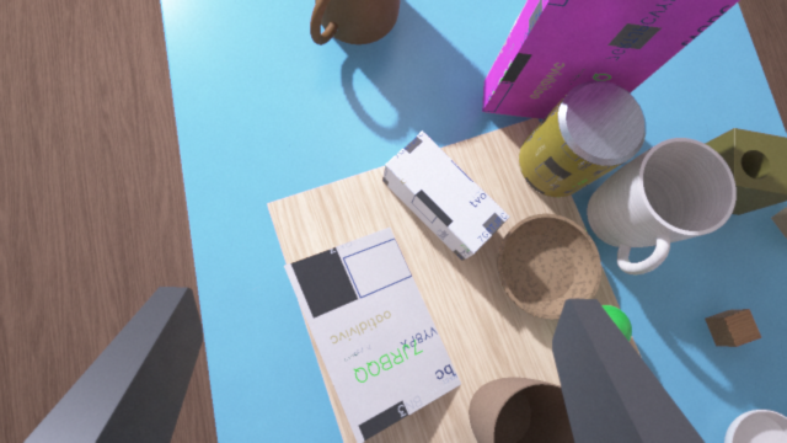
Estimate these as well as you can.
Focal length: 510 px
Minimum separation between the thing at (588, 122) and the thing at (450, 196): 2.2 inches
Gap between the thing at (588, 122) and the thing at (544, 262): 0.9 inches
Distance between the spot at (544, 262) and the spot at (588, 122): 5.7 inches
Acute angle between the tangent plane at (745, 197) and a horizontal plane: 90 degrees
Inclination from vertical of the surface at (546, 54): 0 degrees
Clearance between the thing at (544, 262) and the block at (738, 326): 4.7 inches
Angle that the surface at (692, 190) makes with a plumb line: 2 degrees
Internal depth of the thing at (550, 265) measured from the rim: 0.8 inches
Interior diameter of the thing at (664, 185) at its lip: 2.9 inches
